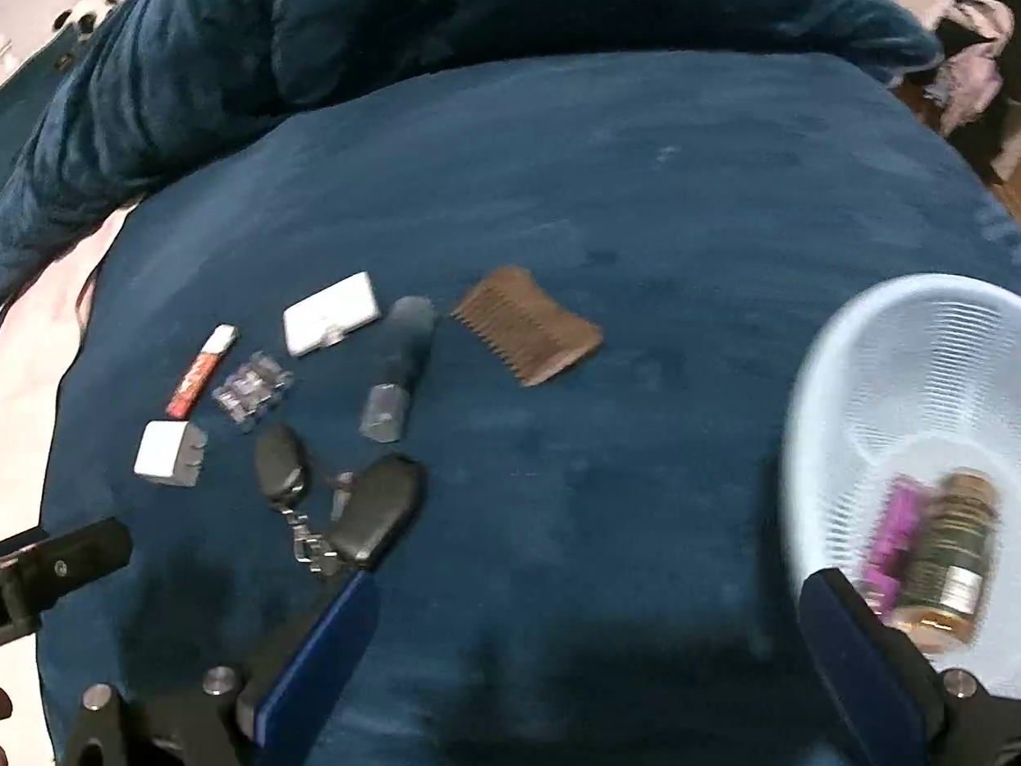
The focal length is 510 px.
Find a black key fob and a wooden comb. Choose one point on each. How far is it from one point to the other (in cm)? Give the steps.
Black key fob: pixel (386, 493), depth ≈ 23.9 cm
Wooden comb: pixel (509, 312), depth ≈ 29.6 cm
Gap across the image ≈ 11.7 cm
Depth gap = 29.6 - 23.9 = 5.7 cm
Distance = sqrt(gap across the image^2 + depth gap^2) = sqrt(11.7^2 + 5.7^2) = 13.0 cm
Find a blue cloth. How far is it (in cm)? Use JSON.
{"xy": [582, 749], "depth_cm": 18.9}
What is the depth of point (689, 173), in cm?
36.6
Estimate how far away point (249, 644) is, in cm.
21.2
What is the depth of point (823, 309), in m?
0.291
